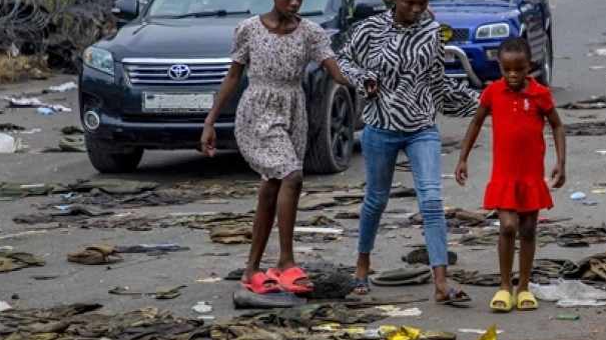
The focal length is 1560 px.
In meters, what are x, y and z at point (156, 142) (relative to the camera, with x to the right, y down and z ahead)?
(-1.22, -0.23, 13.18)

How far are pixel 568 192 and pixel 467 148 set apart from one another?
428 cm

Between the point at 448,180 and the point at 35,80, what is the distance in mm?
11192

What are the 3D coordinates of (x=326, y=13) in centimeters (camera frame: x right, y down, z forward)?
(21, -140, 1391)

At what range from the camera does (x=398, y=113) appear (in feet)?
28.6

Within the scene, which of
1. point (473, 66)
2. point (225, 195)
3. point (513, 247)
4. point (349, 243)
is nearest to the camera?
point (513, 247)

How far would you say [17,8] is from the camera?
21666 millimetres

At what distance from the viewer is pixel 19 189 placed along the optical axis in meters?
13.0

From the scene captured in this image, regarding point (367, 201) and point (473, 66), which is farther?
point (473, 66)

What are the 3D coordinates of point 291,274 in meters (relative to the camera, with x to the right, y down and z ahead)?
(-0.06, 0.58, 8.73)

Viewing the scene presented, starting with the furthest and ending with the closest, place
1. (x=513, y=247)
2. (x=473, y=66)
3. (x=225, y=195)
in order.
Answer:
1. (x=473, y=66)
2. (x=225, y=195)
3. (x=513, y=247)

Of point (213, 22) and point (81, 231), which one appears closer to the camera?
point (81, 231)

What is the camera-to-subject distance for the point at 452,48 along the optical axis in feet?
33.2

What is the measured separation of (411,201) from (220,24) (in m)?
2.43

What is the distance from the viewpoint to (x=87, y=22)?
24885 mm

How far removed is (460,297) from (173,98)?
200 inches

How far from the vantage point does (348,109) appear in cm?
1391

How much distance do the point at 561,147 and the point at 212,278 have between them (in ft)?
7.43

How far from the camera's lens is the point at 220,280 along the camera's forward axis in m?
9.31

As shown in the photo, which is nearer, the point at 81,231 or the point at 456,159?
the point at 81,231

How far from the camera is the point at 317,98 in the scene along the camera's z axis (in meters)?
13.3

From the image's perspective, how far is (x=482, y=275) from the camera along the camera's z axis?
30.8ft

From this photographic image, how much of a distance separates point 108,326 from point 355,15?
21.0 feet
